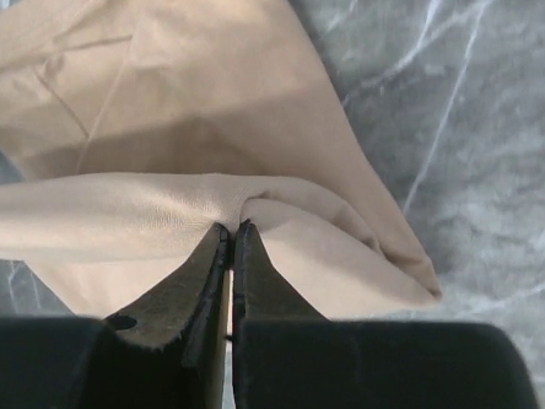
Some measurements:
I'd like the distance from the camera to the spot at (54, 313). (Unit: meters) The camera is 0.437 meters from the spot at (54, 313).
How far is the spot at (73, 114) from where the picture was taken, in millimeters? Maybe 287 millimeters.
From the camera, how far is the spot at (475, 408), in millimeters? It's about 31 millimeters away.
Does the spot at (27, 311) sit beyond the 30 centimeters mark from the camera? yes
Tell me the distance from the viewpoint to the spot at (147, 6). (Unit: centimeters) It's roughly 23.2 centimeters from the lens.
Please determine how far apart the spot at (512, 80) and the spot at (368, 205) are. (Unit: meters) Somewhere around 0.085 meters.
